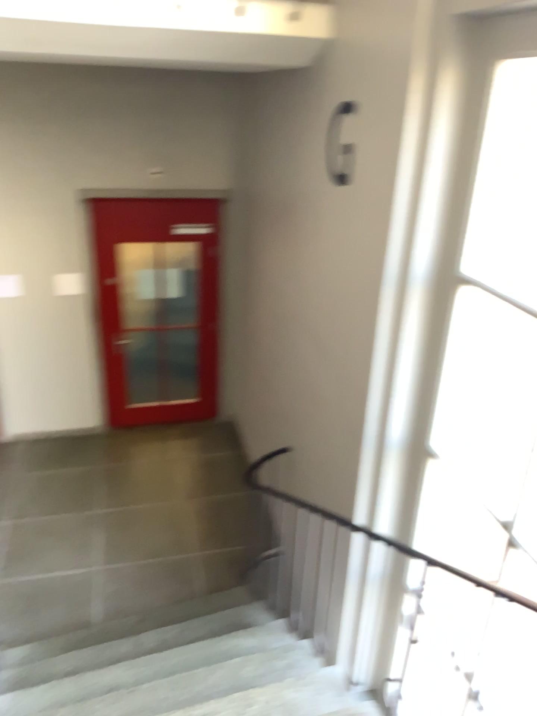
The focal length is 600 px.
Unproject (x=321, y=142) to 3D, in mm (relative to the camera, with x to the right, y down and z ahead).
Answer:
(287, -1176, 3326)

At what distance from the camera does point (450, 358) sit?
8.93 ft

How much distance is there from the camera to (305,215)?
3727 mm

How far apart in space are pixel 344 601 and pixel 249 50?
3.08 metres

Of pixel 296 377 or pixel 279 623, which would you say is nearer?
pixel 279 623

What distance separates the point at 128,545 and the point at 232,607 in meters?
1.13

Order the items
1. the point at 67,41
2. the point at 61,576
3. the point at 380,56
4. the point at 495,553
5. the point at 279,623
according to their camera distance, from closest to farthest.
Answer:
1. the point at 495,553
2. the point at 380,56
3. the point at 67,41
4. the point at 279,623
5. the point at 61,576

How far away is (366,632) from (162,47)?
335cm

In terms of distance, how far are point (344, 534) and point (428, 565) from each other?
1319mm

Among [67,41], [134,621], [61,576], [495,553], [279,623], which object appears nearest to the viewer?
[495,553]

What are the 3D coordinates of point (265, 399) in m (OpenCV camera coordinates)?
(-0.03, 0.36, 4.89)

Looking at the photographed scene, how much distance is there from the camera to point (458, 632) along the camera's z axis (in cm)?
253

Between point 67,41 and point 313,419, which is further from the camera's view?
point 313,419

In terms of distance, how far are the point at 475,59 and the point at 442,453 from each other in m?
1.69

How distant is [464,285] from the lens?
2.55m

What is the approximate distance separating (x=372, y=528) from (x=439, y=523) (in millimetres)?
582

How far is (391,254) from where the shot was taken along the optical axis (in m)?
2.65

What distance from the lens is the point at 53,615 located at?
13.3 feet

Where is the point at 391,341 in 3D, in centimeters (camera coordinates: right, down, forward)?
(56, -7, 280)

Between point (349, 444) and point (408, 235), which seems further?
point (349, 444)

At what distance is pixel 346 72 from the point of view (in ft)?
9.56

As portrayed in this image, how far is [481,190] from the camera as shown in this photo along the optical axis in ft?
7.93

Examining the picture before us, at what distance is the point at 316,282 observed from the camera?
11.8 feet
